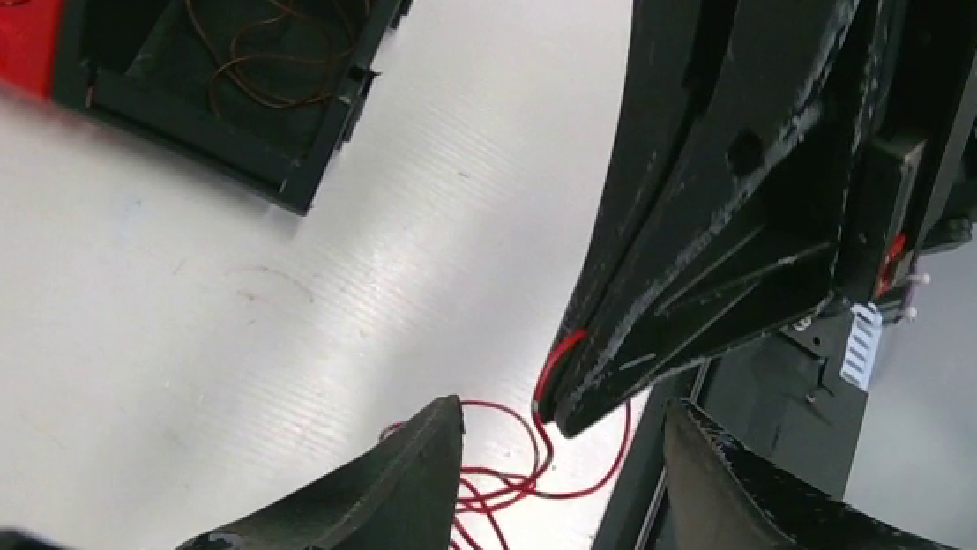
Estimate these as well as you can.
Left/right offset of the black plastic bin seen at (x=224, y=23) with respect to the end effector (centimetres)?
18.6 left
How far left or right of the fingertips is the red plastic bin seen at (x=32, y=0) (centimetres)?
22.3 left
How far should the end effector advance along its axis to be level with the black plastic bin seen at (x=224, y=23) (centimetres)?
28.4
